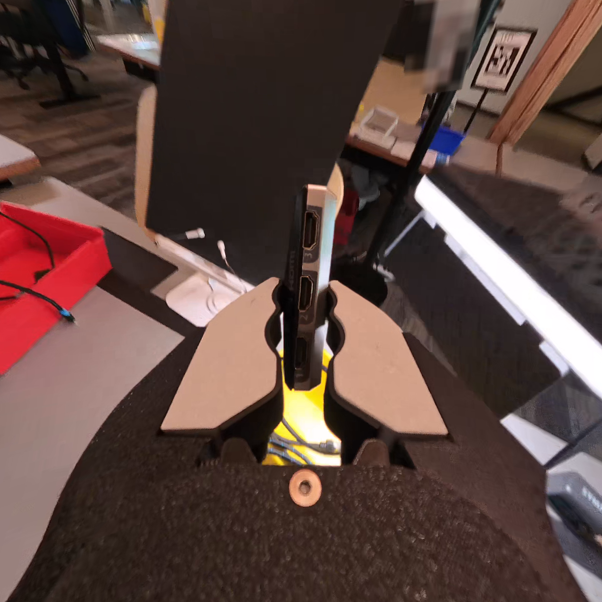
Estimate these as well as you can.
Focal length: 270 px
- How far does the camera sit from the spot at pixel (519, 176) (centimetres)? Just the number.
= 129.1
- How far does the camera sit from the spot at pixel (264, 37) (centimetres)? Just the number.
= 31.3
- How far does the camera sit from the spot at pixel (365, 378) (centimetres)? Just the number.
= 7.6
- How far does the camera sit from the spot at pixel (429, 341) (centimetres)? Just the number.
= 150.8
